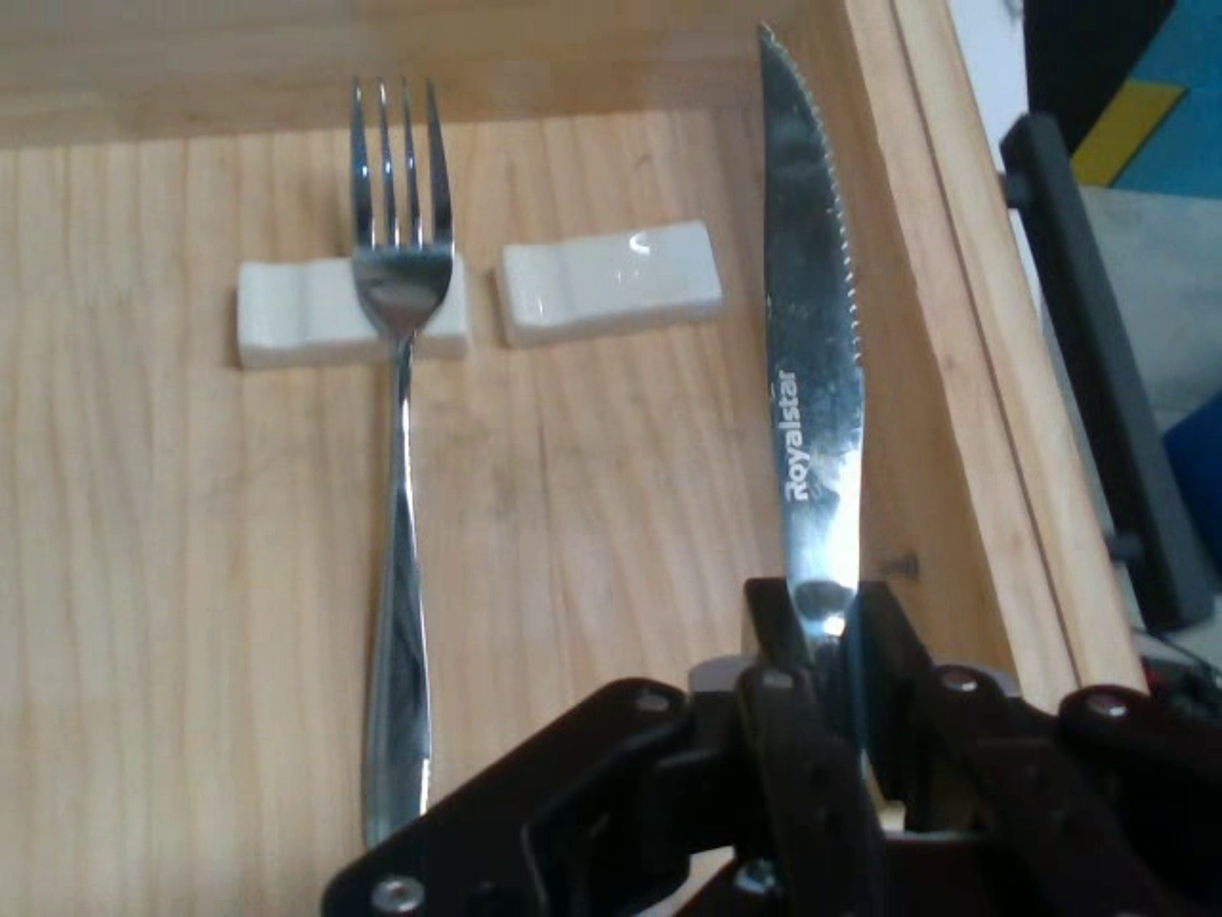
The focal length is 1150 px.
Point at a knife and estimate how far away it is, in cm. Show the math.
Pixel: (816, 386)
Edges: (769, 354), (859, 348)
Size in pixels = √((859 − 769)² + (354 − 348)²) = 90 px
Physical size ≈ 1.4 cm
Depth = focal length × physical size / size in pixels = 1150 × 1.4 / 90 = 17.9 cm
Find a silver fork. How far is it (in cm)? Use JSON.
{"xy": [401, 276], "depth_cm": 37.4}
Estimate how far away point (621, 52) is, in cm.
40.3
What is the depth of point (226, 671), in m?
0.350
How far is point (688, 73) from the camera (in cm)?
41.8
